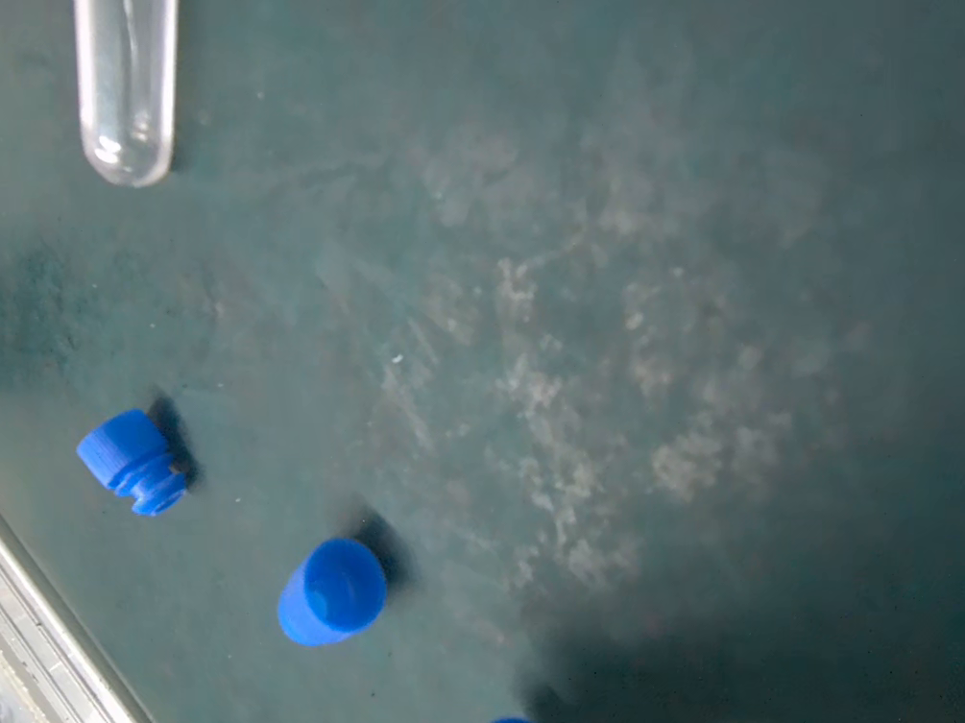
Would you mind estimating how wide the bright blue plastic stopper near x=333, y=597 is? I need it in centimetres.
Approx. 1.9 centimetres.
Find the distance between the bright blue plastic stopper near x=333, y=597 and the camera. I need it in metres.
Approx. 0.108 metres.
